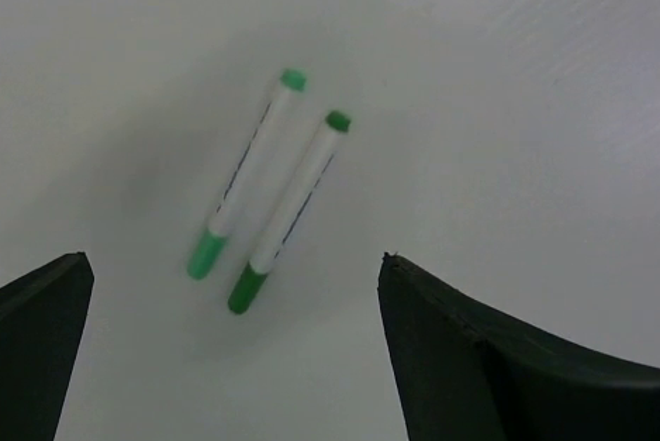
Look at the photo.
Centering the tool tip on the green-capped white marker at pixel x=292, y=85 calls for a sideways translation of 2.6 centimeters right.
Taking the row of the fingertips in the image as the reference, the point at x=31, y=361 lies below it.
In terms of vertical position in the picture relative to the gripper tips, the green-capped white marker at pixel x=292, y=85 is further up.
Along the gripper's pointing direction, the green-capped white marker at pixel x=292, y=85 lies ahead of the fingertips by 12.7 centimeters.
